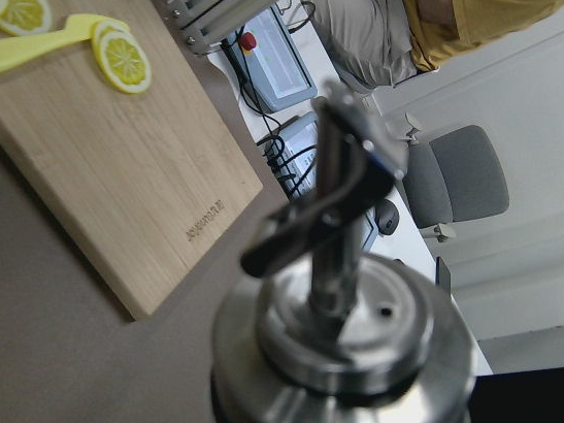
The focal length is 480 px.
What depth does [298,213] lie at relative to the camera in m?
0.149

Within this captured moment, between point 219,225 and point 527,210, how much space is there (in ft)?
7.678

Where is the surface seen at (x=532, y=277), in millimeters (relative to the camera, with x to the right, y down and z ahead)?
(1165, 305, 2223)

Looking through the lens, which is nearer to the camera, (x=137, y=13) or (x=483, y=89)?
(x=137, y=13)

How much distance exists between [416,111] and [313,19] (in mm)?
1293

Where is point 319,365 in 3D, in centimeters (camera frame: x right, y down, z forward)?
(1.2, 4.9, 15.1)

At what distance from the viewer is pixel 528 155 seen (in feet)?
7.534

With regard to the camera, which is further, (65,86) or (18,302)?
(65,86)

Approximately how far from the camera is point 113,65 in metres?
0.418

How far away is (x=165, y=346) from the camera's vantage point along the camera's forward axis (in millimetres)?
398

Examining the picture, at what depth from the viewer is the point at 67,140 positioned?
0.366m

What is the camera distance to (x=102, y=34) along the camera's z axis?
16.40 inches

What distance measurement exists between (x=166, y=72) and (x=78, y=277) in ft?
0.769

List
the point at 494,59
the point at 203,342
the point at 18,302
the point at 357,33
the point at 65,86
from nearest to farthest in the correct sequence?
the point at 18,302 < the point at 65,86 < the point at 203,342 < the point at 357,33 < the point at 494,59

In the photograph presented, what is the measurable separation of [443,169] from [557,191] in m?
0.600

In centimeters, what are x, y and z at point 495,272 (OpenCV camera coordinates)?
(103.5, 29.8, 231.8)

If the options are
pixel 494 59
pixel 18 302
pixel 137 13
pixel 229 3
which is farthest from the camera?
pixel 494 59

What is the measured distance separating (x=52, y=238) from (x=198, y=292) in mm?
146

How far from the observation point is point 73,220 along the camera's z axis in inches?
13.81

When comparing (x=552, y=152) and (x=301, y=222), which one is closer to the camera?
(x=301, y=222)

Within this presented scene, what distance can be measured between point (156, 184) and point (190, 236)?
0.186 ft

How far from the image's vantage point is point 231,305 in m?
0.187

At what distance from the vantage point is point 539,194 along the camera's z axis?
7.737 feet
